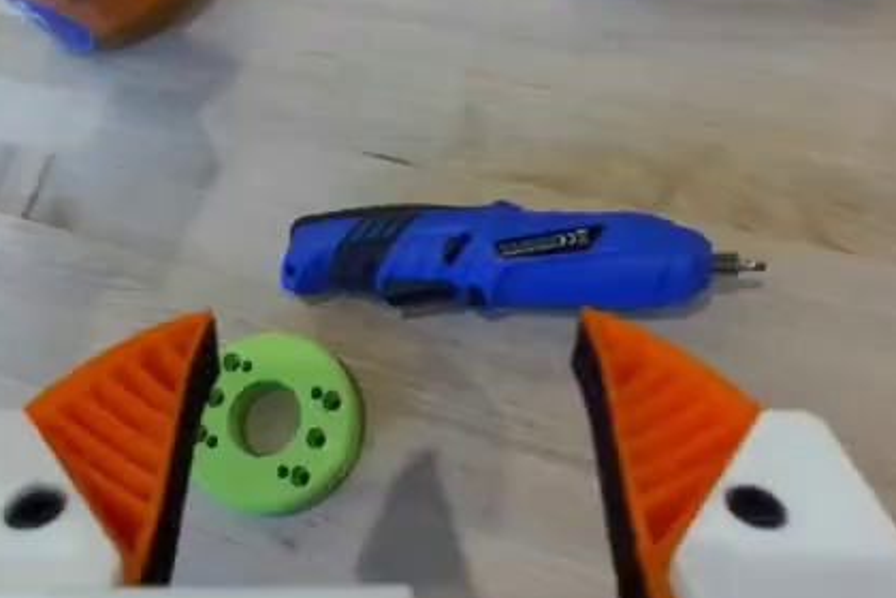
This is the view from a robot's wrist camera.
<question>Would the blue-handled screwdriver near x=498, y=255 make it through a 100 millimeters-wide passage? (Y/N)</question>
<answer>Y.</answer>
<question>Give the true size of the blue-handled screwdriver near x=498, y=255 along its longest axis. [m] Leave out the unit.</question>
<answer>0.221</answer>
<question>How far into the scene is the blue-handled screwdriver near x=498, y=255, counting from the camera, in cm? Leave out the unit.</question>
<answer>36.5</answer>
